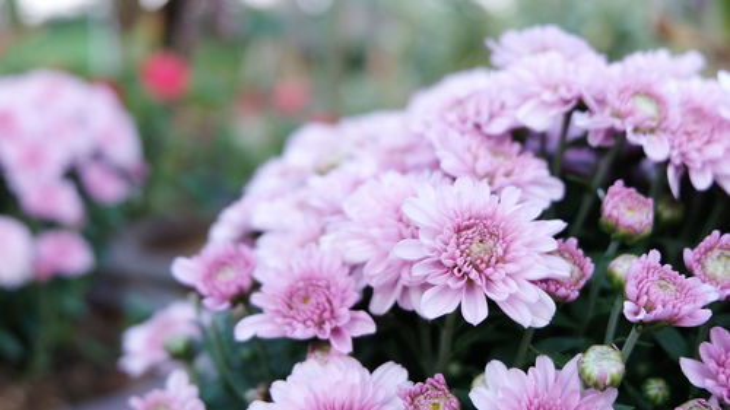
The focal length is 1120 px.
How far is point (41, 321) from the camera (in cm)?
84.8
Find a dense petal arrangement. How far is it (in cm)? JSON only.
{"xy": [482, 253], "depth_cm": 34.6}
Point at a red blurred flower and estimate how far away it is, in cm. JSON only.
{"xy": [165, 76], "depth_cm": 123.7}
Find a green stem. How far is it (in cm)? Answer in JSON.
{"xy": [594, 187], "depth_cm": 40.4}
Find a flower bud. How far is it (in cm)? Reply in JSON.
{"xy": [627, 213], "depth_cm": 36.7}
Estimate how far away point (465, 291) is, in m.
0.346
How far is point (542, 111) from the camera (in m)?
0.392
